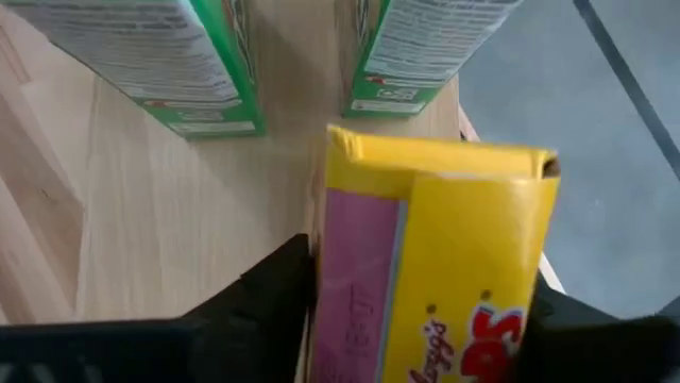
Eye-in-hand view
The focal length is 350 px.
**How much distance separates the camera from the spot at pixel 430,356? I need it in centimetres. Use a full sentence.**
The spot at pixel 430,356 lies at roughly 6.2 centimetres from the camera.

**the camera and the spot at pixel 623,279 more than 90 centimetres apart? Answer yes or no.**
yes

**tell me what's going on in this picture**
a black gripper is around a yellow and purple kellogg's box above a light wooden surface, with two green boxes standing nearby.

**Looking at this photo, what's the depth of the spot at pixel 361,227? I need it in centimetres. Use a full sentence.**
The spot at pixel 361,227 sits 6.3 centimetres from the camera.

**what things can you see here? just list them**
yellow and purple box, two green boxes, wooden surface, black gripper, grey floor

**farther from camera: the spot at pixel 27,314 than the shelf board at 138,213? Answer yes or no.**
yes

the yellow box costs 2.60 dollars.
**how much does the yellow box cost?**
the yellow box costs 2.60 dollars.

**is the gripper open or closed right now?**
it looks partly open, with its jaws on either side of a box.

